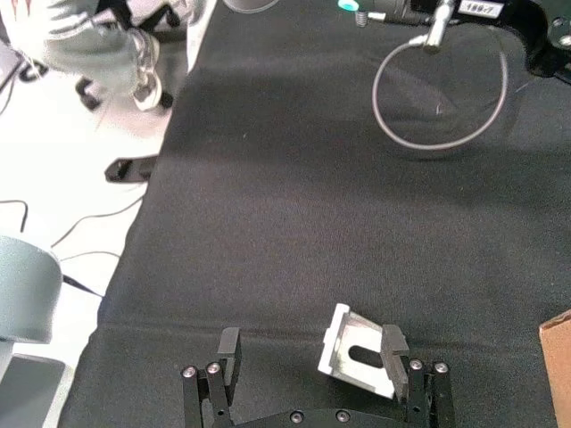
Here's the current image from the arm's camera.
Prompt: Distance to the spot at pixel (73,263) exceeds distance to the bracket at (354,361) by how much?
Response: 94 cm

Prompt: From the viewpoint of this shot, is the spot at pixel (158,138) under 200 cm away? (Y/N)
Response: Y

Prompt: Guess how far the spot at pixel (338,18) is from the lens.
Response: 36 cm

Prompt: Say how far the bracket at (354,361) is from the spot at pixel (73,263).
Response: 119 cm

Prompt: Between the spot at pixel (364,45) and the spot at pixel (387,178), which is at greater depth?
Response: The spot at pixel (364,45)

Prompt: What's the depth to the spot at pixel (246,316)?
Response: 23 cm

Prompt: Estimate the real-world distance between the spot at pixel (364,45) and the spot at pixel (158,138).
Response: 115 cm

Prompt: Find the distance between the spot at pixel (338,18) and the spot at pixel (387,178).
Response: 20 cm

